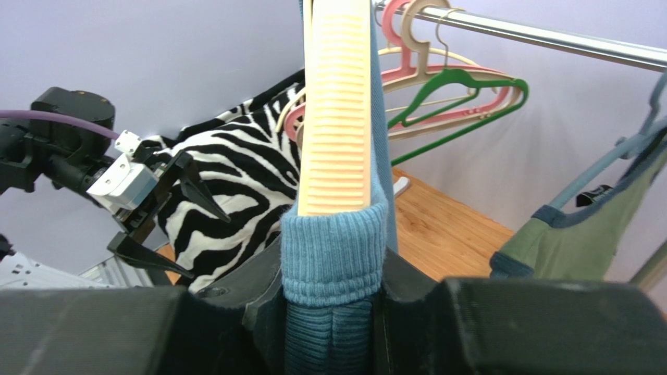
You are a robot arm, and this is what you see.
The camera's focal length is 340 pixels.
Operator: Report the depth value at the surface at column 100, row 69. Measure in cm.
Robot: 70.5 centimetres
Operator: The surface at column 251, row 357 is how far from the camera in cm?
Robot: 6.7 centimetres
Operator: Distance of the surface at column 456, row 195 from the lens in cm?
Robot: 93.4 centimetres
